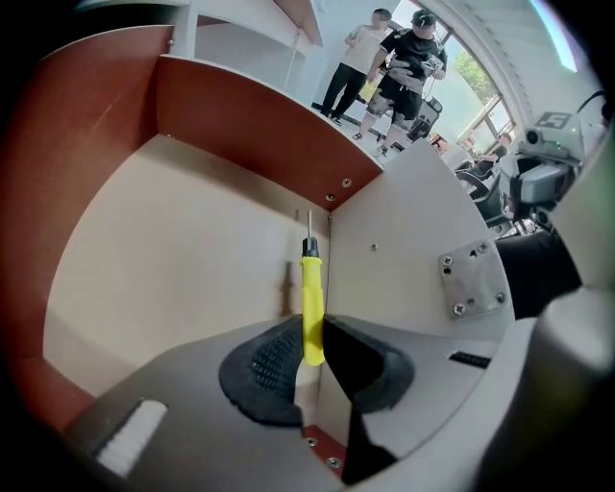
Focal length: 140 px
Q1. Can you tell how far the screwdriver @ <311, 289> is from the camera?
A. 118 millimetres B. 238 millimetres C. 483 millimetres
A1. A

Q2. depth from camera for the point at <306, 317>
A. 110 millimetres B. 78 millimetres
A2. A

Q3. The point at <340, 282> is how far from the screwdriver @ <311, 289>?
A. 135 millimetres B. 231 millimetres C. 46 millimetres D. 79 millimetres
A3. C

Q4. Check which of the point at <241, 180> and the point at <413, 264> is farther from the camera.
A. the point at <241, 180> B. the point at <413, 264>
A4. A

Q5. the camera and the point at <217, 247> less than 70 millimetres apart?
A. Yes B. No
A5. B

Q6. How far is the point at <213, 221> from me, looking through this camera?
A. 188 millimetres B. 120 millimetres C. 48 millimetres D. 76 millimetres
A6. B

